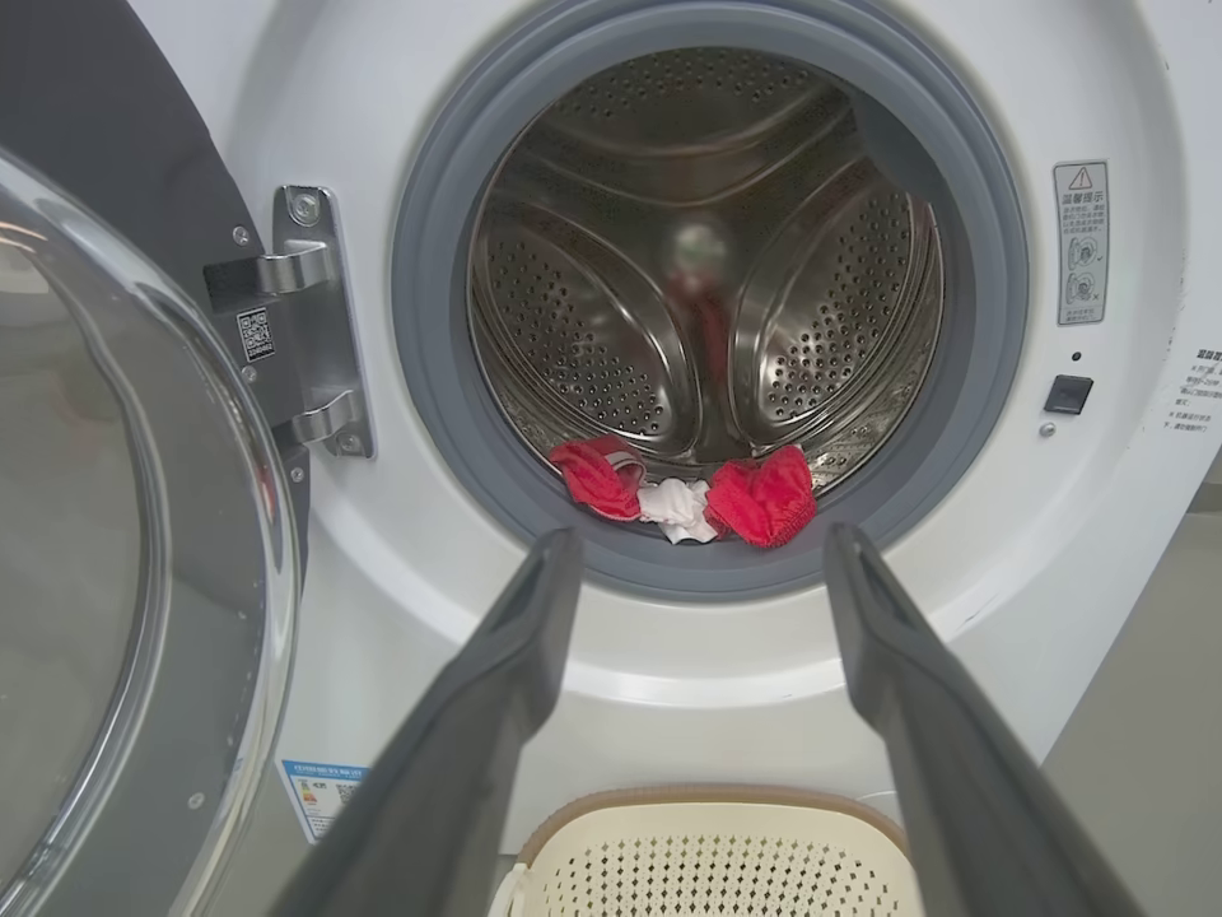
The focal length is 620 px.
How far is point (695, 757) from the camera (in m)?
0.474
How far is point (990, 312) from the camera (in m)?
0.330
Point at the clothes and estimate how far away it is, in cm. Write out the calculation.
Pixel: (764, 496)
Edge pixels: (707, 516), (812, 487)
Span in pixels = sqrt((812 - 707)^2 + (516 - 487)^2) = 109 px
True span ≈ 7.7 cm
Distance from the camera = focal length * true span / span in pixels = 620 * 7.7 / 109 = 43.8 cm
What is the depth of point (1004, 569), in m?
0.406
